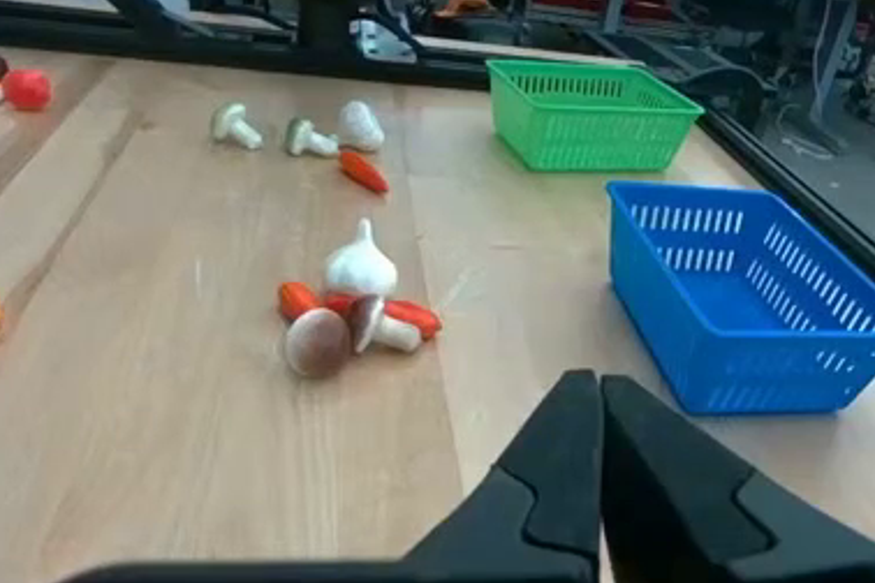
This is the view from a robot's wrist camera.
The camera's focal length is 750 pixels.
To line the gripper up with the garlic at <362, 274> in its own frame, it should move 9 cm to the left and 8 cm down.
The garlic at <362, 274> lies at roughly 38 cm from the camera.
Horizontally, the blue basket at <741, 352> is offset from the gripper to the right.
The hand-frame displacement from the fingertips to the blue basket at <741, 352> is 8 cm to the right, 9 cm down and 19 cm forward.
